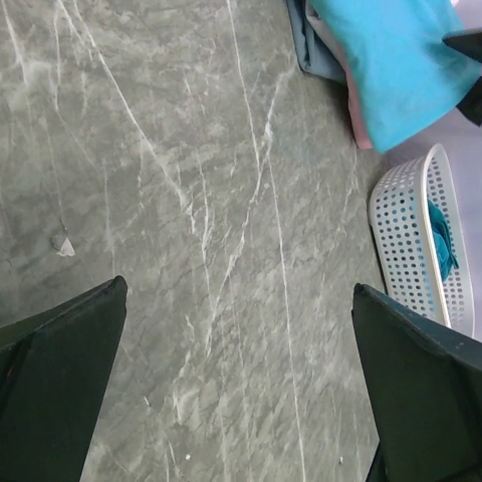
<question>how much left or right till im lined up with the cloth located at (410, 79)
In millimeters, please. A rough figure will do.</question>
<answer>186 millimeters to the right or so.</answer>
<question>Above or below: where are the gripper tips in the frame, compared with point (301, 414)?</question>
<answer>The gripper tips appear above point (301, 414) in the frame.</answer>
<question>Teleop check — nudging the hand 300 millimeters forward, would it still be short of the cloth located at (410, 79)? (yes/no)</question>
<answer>Yes</answer>
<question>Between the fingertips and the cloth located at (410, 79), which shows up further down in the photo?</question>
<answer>The fingertips are further down in the photo.</answer>
